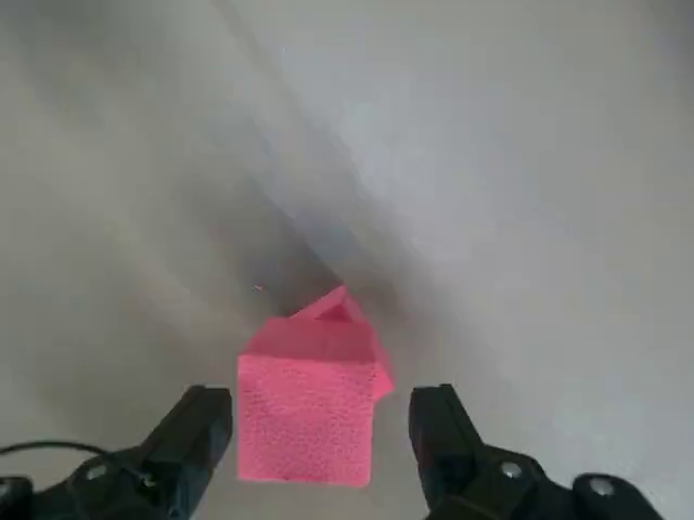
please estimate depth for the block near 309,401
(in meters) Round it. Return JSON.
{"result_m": 0.18}
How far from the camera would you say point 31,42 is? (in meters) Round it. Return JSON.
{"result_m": 0.28}
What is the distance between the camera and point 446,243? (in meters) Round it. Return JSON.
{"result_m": 0.29}
